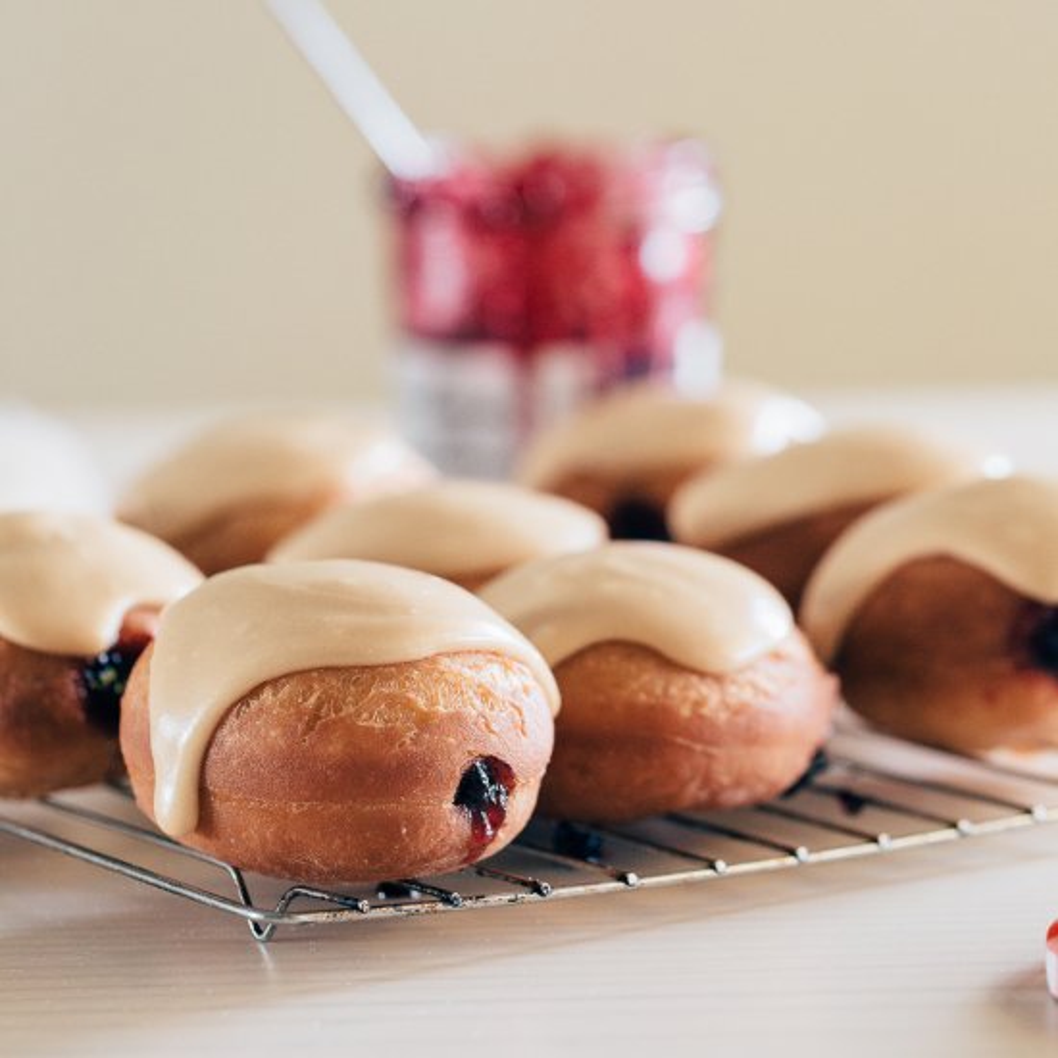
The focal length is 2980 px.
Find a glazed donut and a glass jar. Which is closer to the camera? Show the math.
Glazed donut: at (337, 722), depth ≈ 49.4 cm
Glass jar: at (547, 287), depth ≈ 81.7 cm
Depths: 49.4 < 81.7
Closer to the camera: glazed donut
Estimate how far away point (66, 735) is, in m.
0.540
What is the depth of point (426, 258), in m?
0.839
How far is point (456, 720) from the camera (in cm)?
49.9
